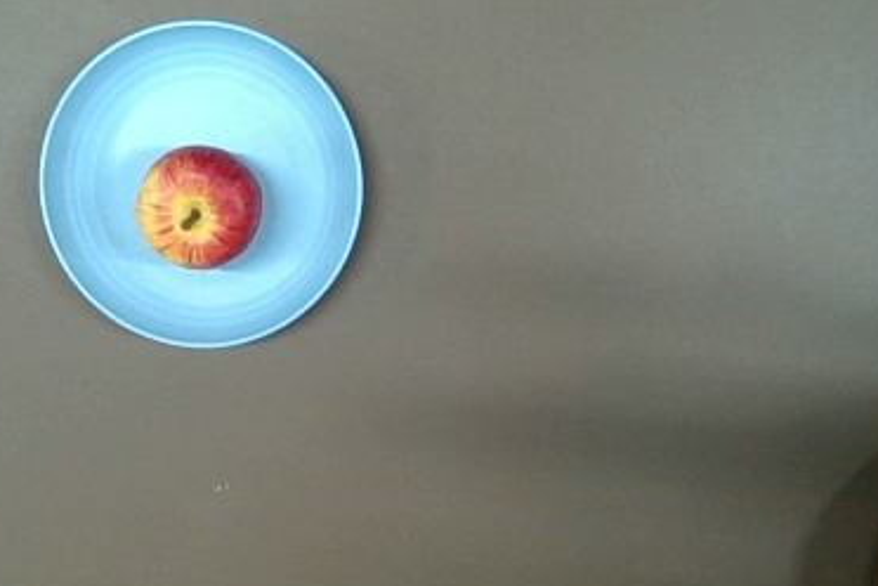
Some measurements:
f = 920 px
Q: Set the gripper width for the blue plate near x=218, y=83: how wide is it? Tell me briefly.
A: Edge to edge, the blue plate near x=218, y=83 spans 19.8 cm.
Q: depth from camera for the blue plate near x=218, y=83
Tell me briefly.
A: The distance between the lens and the blue plate near x=218, y=83 is 56.7 cm.
Q: Not the length, the width: how wide is the small red-and-yellow apple near x=197, y=199? Tell me briefly.
A: To grasp the small red-and-yellow apple near x=197, y=199, the gripper must open about 7.0 cm.
